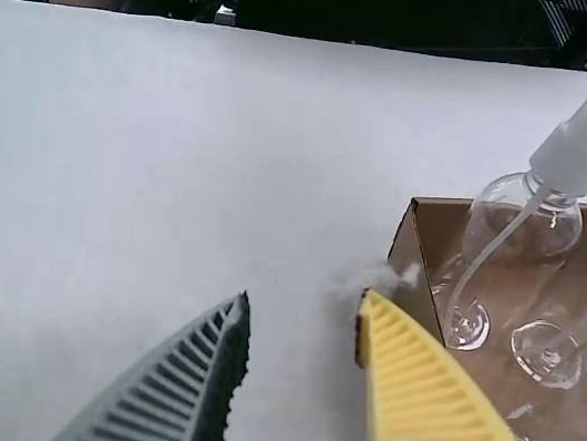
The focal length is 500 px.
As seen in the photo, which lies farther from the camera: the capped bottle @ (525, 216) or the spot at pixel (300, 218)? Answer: the spot at pixel (300, 218)
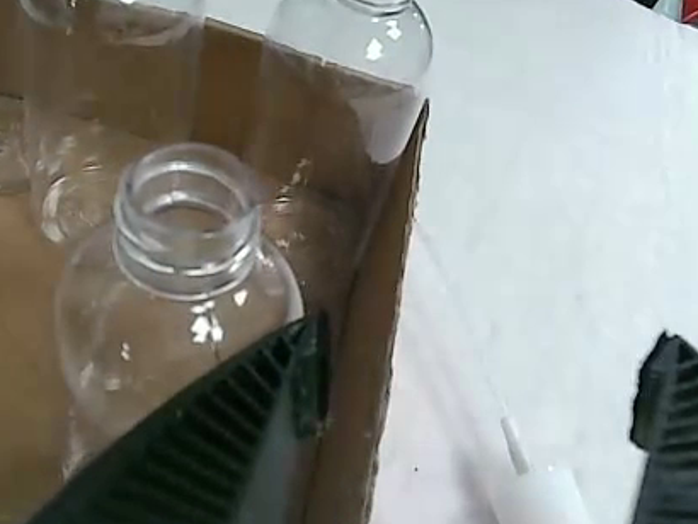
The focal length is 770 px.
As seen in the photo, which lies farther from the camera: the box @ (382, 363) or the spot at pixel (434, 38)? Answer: the spot at pixel (434, 38)
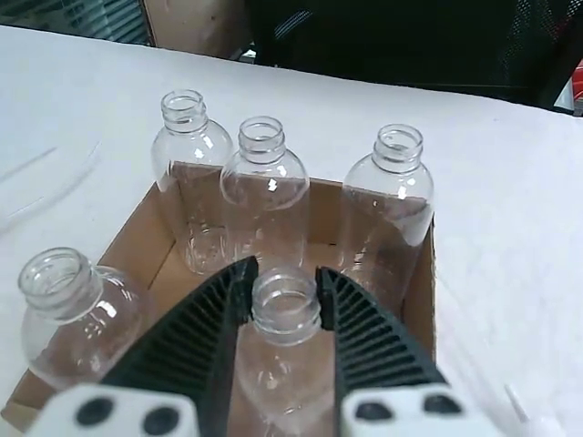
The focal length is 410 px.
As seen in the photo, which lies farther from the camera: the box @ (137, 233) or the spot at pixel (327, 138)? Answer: the spot at pixel (327, 138)
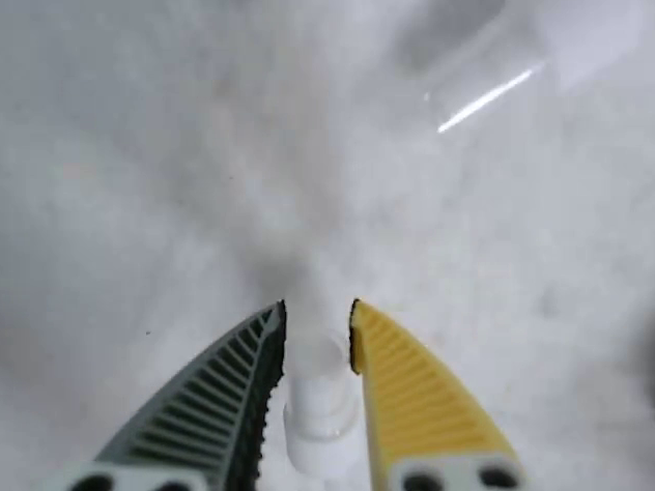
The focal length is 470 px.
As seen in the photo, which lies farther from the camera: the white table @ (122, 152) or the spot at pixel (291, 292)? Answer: the spot at pixel (291, 292)
